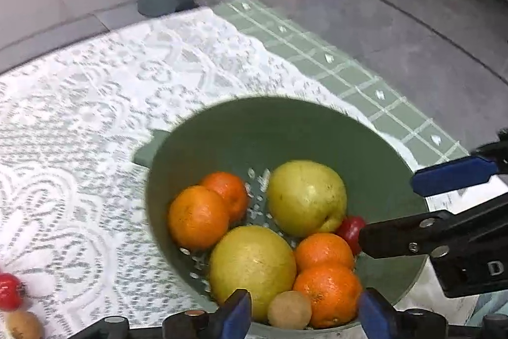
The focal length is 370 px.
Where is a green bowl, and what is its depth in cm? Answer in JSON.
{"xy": [283, 127], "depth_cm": 31.2}
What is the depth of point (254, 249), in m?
0.232
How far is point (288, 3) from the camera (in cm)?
161.3
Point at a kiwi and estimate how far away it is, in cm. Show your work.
Location: (289, 310)
Endpoints: (268, 309), (311, 310)
Span in the image = √((311 - 268)² + (310 - 309)²) = 43 px
Actual span ≈ 2.5 cm
Depth = focal length · actual span / span in the image = 370 · 2.5 / 43 = 21.5 cm
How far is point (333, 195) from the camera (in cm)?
28.0
